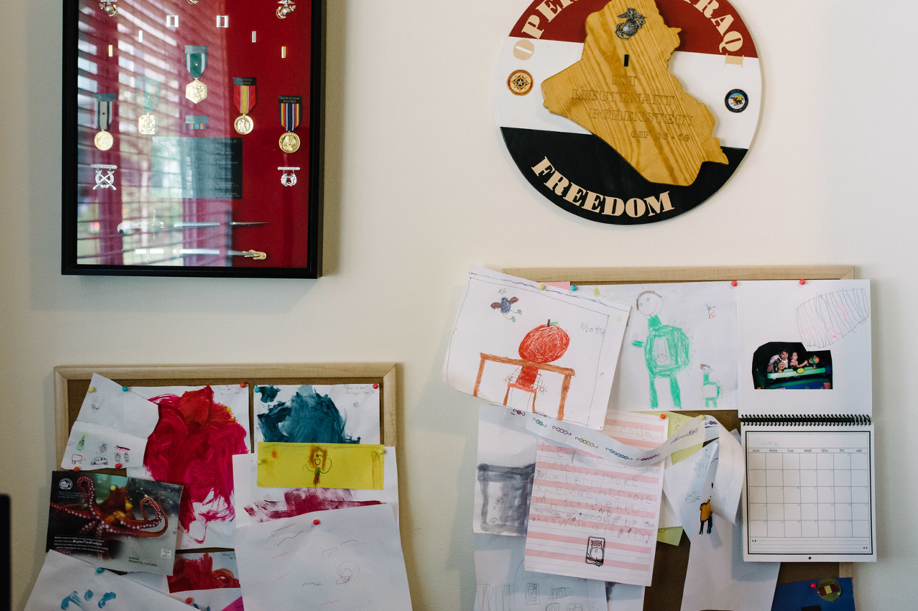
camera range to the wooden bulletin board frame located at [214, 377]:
1.28 metres
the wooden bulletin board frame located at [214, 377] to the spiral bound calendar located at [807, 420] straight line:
0.99 metres
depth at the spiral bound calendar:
1.29 metres
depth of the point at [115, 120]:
1.24 metres
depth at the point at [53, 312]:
1.28 metres
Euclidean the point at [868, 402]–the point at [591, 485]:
0.48 metres
